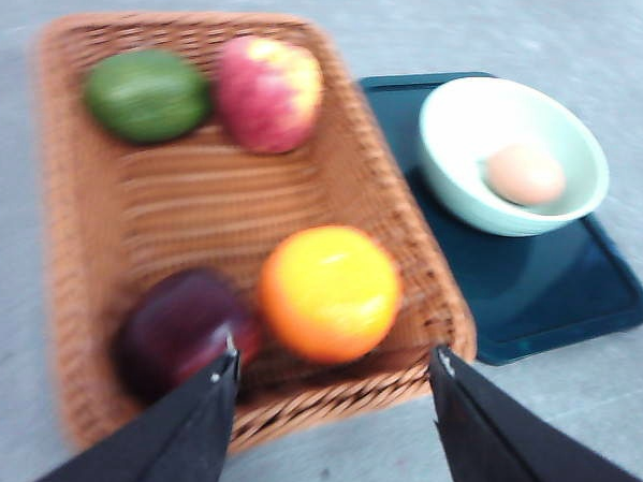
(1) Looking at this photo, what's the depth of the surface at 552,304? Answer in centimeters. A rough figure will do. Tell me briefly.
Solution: Roughly 35 cm from the viewpoint.
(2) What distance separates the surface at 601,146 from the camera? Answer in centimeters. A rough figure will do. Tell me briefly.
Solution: Roughly 47 cm.
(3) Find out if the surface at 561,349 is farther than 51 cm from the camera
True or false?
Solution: false
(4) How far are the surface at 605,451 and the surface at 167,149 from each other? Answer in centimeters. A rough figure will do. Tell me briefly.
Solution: Around 35 cm.
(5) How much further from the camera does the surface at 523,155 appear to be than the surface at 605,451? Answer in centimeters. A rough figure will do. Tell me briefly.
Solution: 10 cm more distance.
